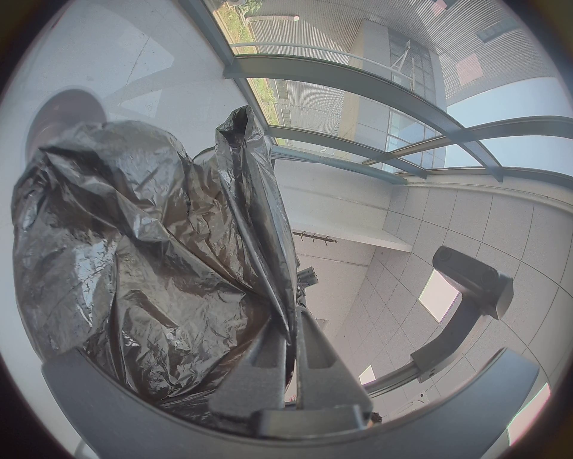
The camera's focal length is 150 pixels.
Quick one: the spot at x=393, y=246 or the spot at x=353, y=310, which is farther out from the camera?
the spot at x=353, y=310

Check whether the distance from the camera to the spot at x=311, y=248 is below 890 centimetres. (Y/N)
Y

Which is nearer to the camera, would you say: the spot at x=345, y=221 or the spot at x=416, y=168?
the spot at x=416, y=168

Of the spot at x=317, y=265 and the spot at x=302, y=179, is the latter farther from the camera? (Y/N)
N

